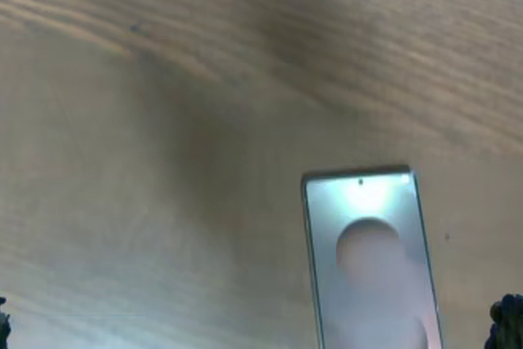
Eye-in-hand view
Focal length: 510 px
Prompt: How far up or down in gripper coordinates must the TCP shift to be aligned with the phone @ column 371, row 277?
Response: The TCP, moving up or down in the gripper's own frame to center on the phone @ column 371, row 277, needs to go 0.144 meters down.

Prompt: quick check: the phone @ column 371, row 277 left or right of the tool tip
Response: From the hand's current position, the phone @ column 371, row 277 is to the right.

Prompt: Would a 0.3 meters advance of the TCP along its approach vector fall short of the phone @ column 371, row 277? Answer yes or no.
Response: No

